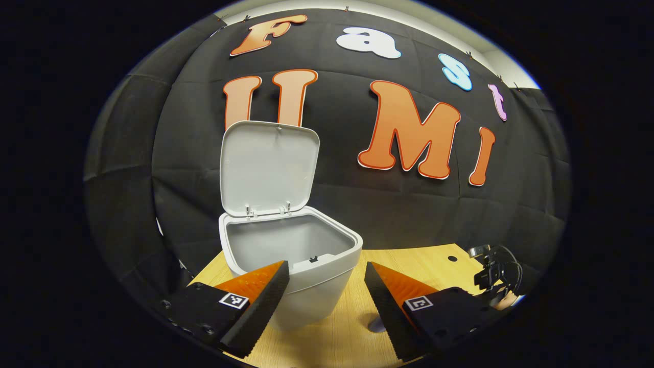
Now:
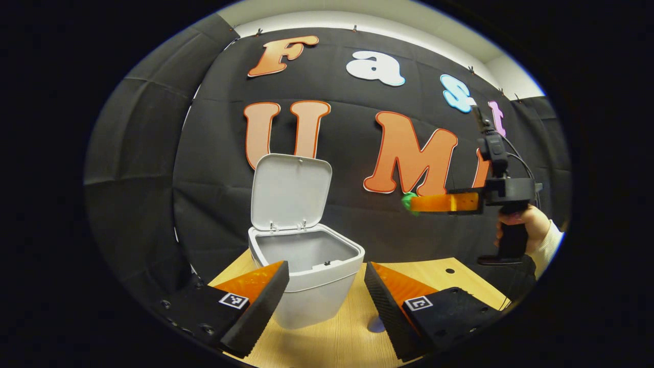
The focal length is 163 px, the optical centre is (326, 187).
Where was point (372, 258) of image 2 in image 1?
[369, 246]
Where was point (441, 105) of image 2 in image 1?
[441, 80]
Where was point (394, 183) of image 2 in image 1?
[393, 158]
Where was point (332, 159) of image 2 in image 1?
[320, 130]
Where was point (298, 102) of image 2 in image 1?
[282, 72]
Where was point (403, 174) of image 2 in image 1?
[403, 148]
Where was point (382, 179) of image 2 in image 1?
[379, 154]
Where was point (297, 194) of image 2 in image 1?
[277, 171]
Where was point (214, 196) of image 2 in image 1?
[194, 182]
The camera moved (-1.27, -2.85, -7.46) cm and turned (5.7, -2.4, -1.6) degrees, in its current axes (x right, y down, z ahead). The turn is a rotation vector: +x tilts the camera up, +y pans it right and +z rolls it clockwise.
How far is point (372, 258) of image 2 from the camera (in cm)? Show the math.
Same point in image 1: (369, 246)
Lens distortion: too large to triangulate
Estimated depth ≈ 67.6 cm
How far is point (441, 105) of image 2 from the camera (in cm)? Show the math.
Same point in image 1: (441, 80)
Lens distortion: too large to triangulate
Estimated depth ≈ 46.8 cm
